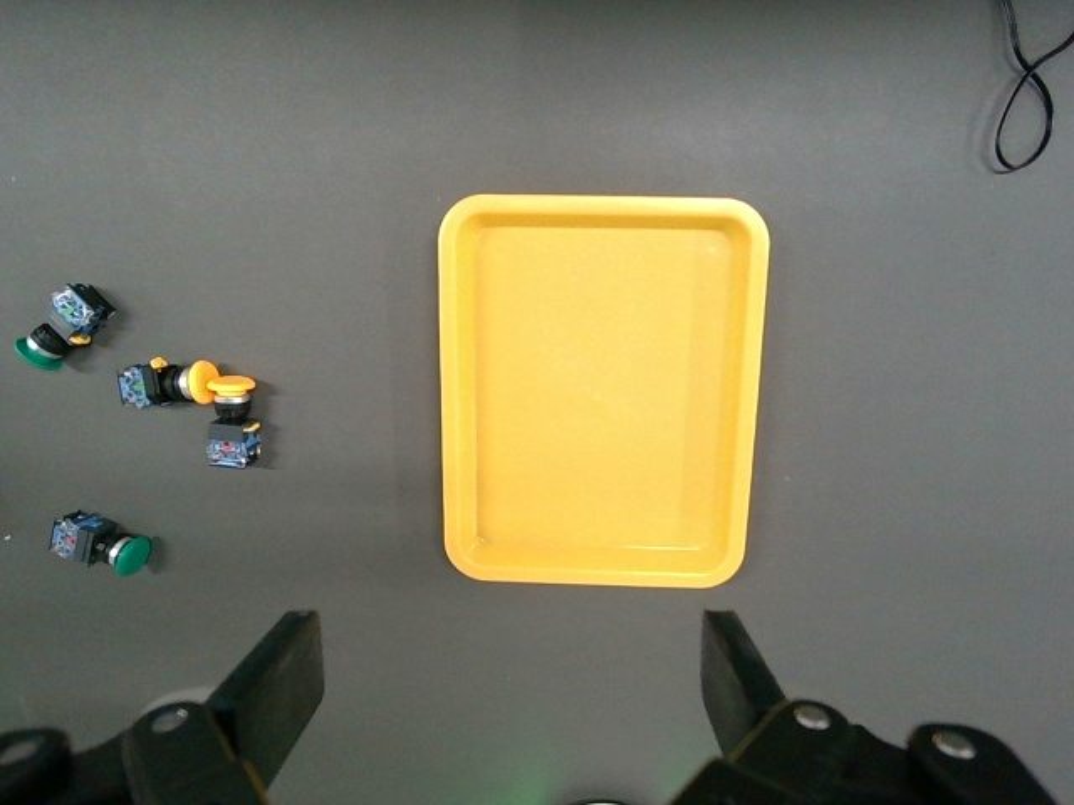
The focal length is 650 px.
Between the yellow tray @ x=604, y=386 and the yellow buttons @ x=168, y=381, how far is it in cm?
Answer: 38.5 cm
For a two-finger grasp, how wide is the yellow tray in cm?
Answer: 27.1 cm
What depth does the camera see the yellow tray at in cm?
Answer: 57.1 cm
